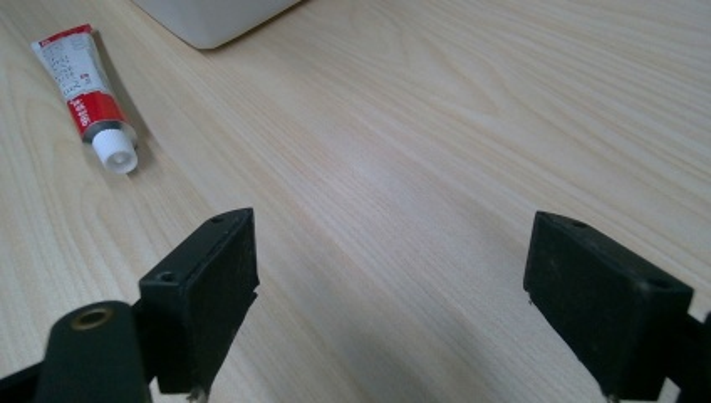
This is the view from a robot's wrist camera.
How far is it from the white lid seen at (111,145) over to the tube seen at (67,54)?
Options: 14 centimetres | 24 centimetres | 9 centimetres | 5 centimetres
9 centimetres
Let me know the length of the white lid.
Options: 4 centimetres | 8 centimetres | 2 centimetres
2 centimetres
